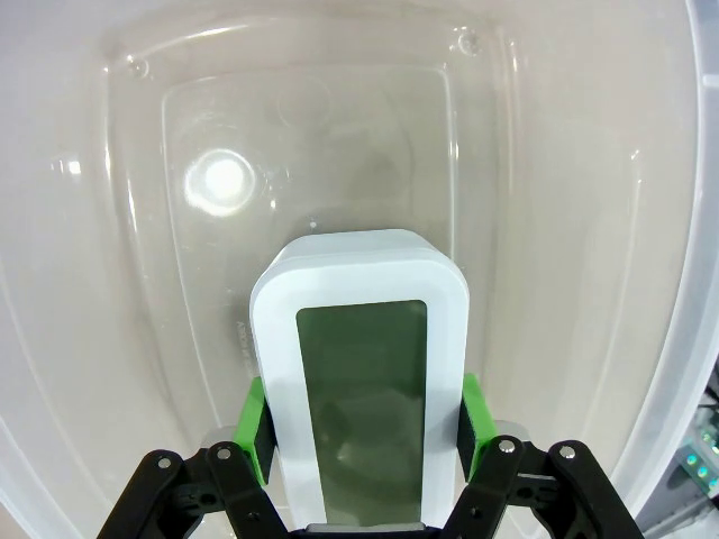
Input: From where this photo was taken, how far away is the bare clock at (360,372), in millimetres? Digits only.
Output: 119
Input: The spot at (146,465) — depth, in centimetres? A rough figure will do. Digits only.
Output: 9
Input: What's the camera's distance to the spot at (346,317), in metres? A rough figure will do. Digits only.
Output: 0.11
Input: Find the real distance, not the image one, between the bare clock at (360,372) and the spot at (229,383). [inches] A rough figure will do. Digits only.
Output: 4
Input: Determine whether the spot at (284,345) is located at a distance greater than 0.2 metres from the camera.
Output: No.
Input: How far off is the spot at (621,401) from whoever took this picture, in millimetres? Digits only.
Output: 216
